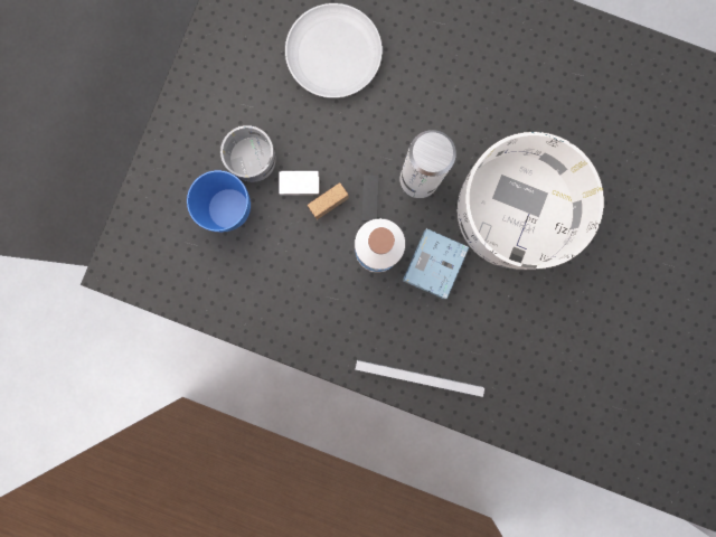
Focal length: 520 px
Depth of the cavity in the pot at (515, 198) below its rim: 7.2 cm
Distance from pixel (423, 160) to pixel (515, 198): 19.0 cm
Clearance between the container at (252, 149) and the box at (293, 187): 1.0 cm
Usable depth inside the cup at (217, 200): 5.8 cm
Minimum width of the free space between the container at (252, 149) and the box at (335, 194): 6.9 cm
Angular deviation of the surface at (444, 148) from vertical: 89°
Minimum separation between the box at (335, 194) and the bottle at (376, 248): 5.1 cm
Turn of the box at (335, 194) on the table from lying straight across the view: 34°
